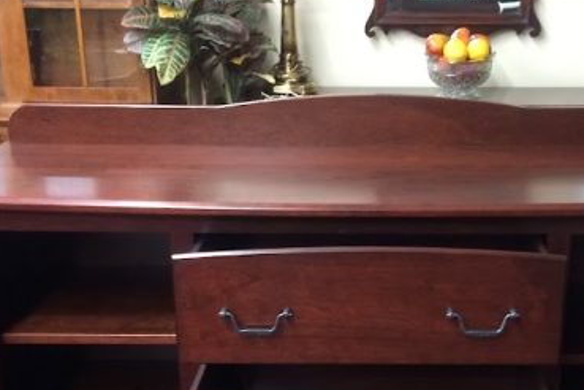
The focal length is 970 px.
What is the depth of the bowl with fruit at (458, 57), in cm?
254.9
